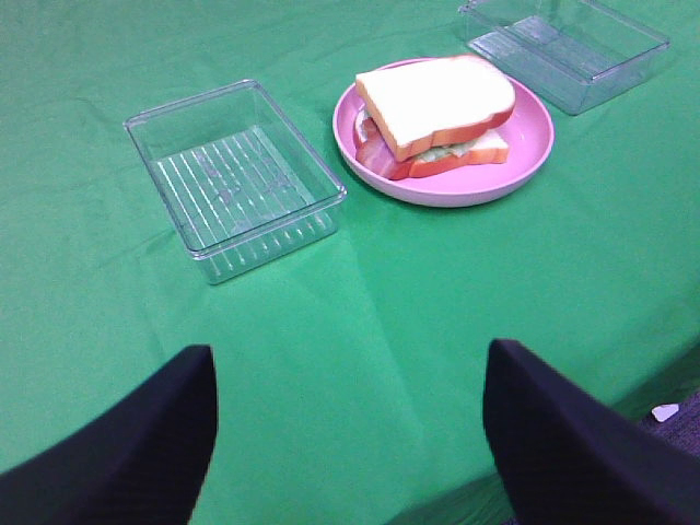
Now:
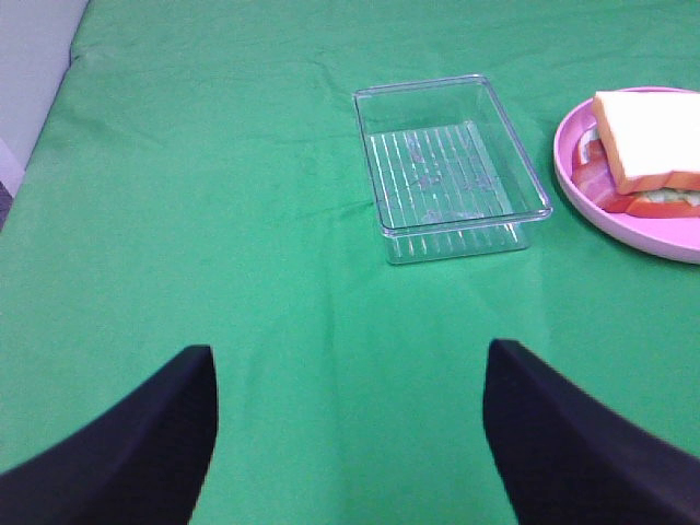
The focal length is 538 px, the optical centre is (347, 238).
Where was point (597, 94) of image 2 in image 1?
[358, 77]
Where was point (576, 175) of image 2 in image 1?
[360, 154]
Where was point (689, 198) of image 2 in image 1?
[454, 151]
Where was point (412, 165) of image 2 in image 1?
[209, 181]
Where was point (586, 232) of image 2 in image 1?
[382, 202]
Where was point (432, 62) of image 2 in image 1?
[203, 75]
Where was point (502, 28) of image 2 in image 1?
[262, 31]
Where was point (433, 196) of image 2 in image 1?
[238, 206]
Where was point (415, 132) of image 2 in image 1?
[203, 148]
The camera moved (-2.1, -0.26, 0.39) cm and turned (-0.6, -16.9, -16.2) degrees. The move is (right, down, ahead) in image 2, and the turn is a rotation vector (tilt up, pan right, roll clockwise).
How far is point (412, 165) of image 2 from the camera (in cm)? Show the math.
Match in image 1: (209, 181)
Lens distortion: small
Without the rotation = (209, 181) rotated by (0.6, 16.9, 16.2) degrees = (390, 164)
Disparity in x = 390 - 412 = -22 px
Pixels from centre = 390 - 347 = 43 px
Depth = (focal length · move right - pixels from centre · move ahead) / disparity = (538 · (-2.1) - 43 · 0.39) / (-22) = (-1129.8 - 16.77) / (-22) = -1146.57 / (-22) = 52.1 cm
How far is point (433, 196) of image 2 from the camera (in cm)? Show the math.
Match in image 1: (238, 206)
Lens distortion: small
Without the rotation = (238, 206) rotated by (0.6, 16.9, 16.2) degrees = (410, 194)
Disparity in x = 410 - 433 = -23 px
Pixels from centre = 410 - 347 = 63 px
Depth = (focal length · move right - pixels from centre · move ahead) / disparity = (538 · (-2.1) - 63 · 0.39) / (-23) = (-1129.8 - 24.57) / (-23) = -1154.37 / (-23) = 50.2 cm
